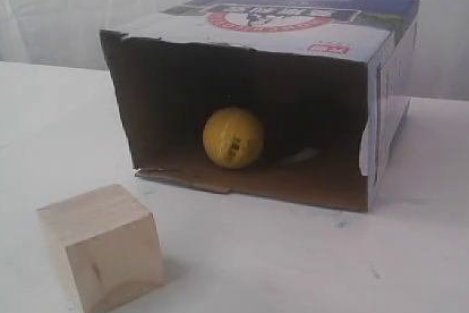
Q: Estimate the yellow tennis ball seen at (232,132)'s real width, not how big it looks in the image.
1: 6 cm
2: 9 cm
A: 1
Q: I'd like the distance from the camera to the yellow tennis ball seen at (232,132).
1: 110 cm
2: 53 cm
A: 2
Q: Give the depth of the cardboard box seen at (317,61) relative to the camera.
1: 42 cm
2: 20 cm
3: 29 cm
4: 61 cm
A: 1
